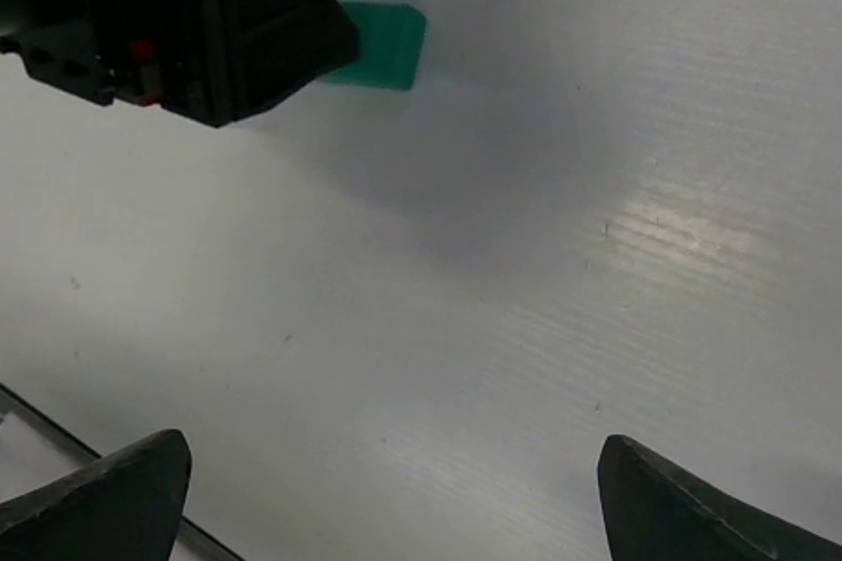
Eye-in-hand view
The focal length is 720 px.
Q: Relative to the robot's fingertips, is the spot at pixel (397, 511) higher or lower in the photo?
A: Lower
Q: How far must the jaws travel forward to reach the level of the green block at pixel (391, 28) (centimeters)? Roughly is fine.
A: 20 centimeters
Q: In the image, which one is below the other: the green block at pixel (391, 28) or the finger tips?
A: The finger tips
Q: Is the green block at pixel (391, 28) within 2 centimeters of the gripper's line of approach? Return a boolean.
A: True
